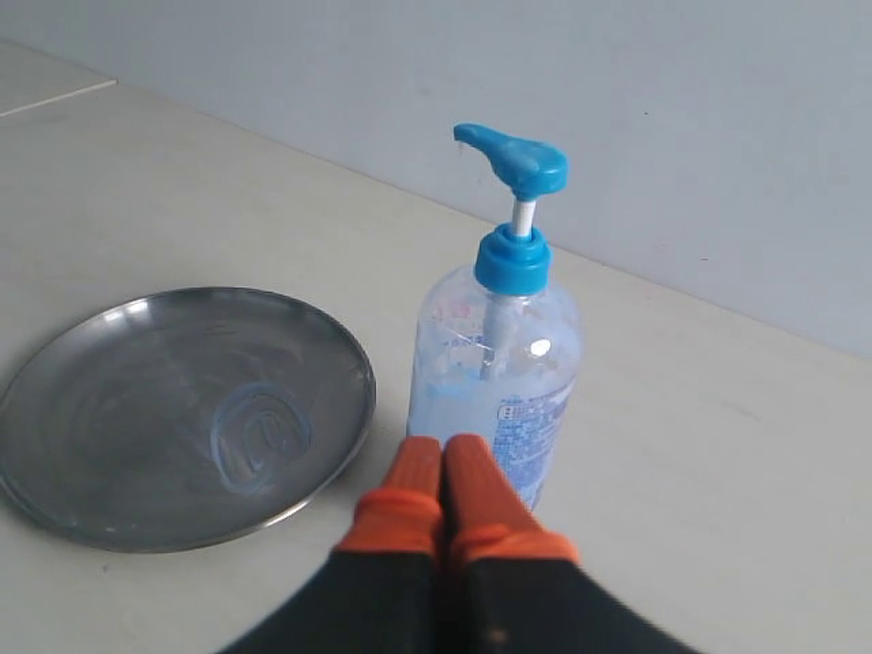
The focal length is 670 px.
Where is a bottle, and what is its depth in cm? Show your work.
Pixel: (497, 344)
Edges: (426, 301), (578, 329)
Size in the image = sqrt((578 - 426)^2 + (329 - 301)^2) = 155 px
Real size: about 7.8 cm
Depth = focal length * real size / size in the image = 670 * 7.8 / 155 = 33.7 cm
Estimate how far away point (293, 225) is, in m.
0.70
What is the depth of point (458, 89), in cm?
68.5
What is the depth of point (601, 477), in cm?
47.7
